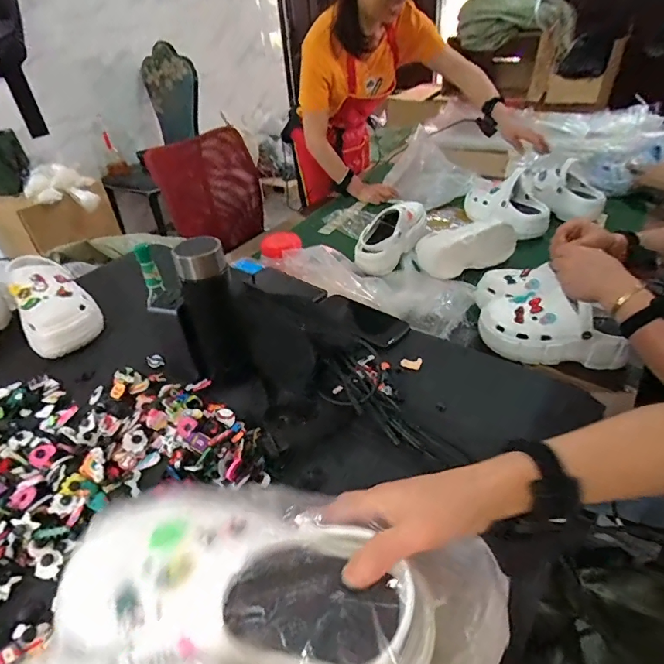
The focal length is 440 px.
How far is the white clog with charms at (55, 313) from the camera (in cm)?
76.9
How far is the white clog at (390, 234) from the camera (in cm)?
108.8
